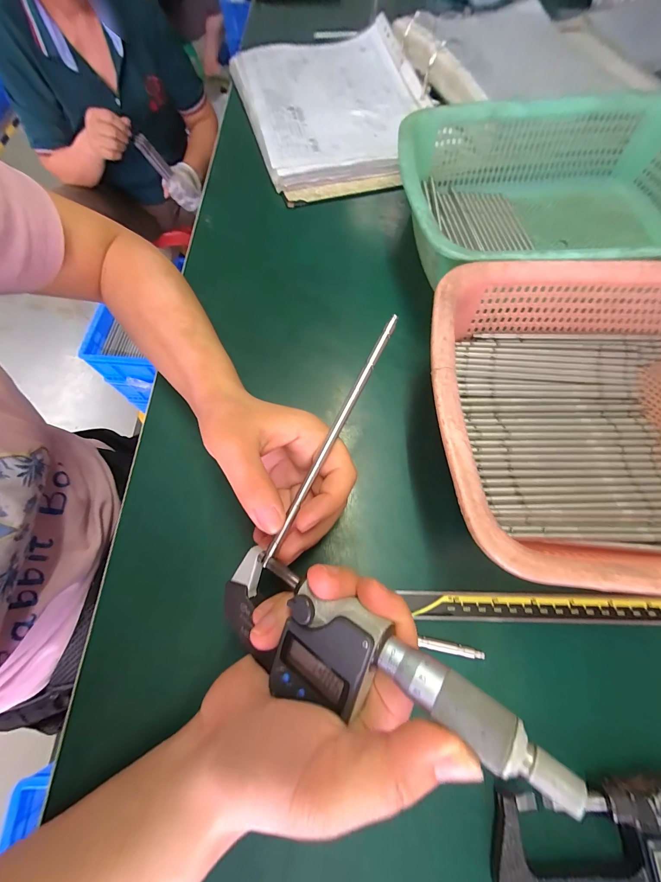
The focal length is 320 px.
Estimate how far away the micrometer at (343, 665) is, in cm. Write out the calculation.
Endpoints: (224, 599), (587, 797)
Real size ≈ 17.7 cm
Size in the image = √((587 - 224)² + (797 - 599)²) = 413 px
Distance from the camera = focal length · real size / size in the image = 320 · 17.7 / 413 = 13.7 cm
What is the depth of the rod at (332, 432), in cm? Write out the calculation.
Endpoints: (396, 315), (264, 566)
Real size ≈ 16.4 cm
Size in the image = √((396 - 264)² + (566 - 315)²) = 284 px
Distance from the camera = focal length · real size / size in the image = 320 · 16.4 / 284 = 18.5 cm
